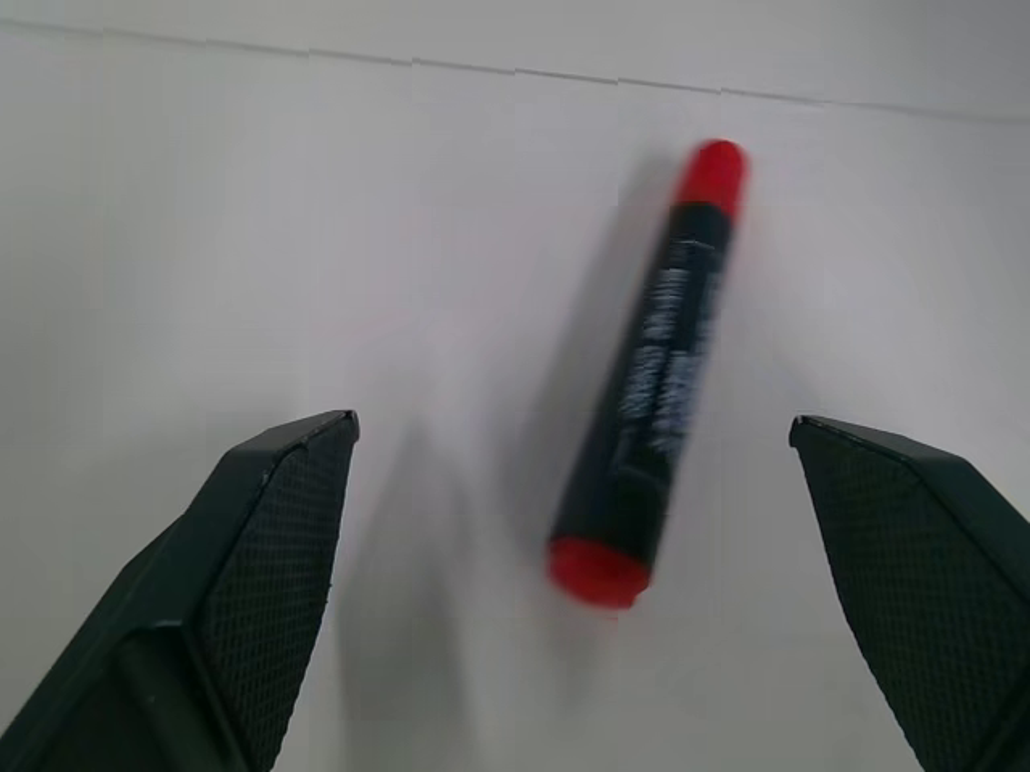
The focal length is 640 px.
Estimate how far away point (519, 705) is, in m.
0.112
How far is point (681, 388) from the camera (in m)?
0.134
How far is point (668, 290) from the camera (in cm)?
14.9
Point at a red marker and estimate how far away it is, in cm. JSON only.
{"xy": [605, 534], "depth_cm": 11.4}
